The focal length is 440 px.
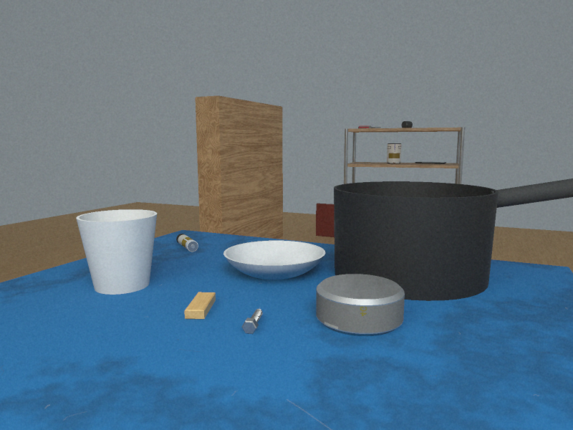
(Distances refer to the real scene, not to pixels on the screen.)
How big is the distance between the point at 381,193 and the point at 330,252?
0.405ft

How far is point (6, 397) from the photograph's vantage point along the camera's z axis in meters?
0.305

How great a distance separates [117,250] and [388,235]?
0.995 feet

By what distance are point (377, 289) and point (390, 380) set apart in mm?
107

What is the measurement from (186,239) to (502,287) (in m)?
0.465

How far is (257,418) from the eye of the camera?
0.281 meters

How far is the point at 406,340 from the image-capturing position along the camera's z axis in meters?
0.392

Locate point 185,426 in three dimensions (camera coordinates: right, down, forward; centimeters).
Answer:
(-6.2, 13.1, 27.3)

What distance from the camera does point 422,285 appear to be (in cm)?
48.5

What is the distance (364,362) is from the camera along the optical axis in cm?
35.2

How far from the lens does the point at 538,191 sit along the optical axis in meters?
0.522

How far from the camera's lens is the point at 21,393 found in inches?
12.17

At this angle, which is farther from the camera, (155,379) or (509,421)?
(155,379)

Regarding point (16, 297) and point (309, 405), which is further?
point (16, 297)

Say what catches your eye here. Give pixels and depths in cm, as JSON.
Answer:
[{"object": "block", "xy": [200, 306], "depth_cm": 44.6}, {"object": "cup", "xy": [118, 249], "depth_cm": 49.6}, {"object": "battery", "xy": [187, 242], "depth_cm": 70.7}, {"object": "can", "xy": [360, 304], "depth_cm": 39.1}]

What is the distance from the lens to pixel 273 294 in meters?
0.510

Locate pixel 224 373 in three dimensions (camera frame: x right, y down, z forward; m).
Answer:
(-0.047, 0.121, 0.335)

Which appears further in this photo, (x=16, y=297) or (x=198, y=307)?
(x=16, y=297)
